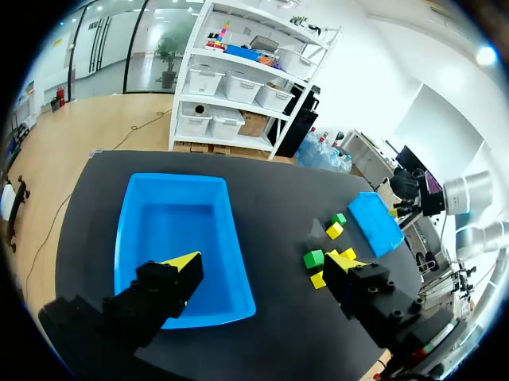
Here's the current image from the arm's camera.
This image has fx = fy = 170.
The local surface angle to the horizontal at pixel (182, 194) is 88 deg.
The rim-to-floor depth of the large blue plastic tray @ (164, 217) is 7 centimetres.
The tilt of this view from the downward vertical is 48 deg.
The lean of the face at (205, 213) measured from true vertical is 88 deg.
